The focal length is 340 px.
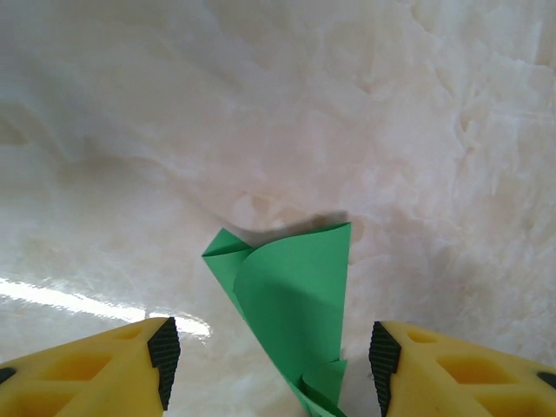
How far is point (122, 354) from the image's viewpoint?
2.76 inches

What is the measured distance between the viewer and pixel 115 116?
11.8 centimetres

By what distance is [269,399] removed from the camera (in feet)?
0.67

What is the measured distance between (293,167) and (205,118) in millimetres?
47

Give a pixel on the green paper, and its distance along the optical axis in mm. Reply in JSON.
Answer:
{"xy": [291, 295], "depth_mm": 180}

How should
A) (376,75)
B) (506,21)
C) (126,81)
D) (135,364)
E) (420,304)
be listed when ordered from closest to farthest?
(135,364) → (126,81) → (376,75) → (506,21) → (420,304)

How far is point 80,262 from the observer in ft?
0.42

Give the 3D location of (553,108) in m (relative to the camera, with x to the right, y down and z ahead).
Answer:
(0.212, -0.078, 0.255)

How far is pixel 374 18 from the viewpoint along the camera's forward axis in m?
0.16

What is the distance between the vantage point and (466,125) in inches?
8.32

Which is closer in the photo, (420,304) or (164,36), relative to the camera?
(164,36)

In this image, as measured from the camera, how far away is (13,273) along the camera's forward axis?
4.63 inches

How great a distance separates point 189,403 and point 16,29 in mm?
173

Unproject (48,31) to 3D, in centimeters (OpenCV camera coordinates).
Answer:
(-6.8, -5.4, 10.2)

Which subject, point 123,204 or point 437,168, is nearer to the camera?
point 123,204

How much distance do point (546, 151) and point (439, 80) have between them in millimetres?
154

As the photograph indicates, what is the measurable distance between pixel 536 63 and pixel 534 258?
0.621ft

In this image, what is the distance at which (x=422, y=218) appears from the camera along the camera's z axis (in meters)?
0.22
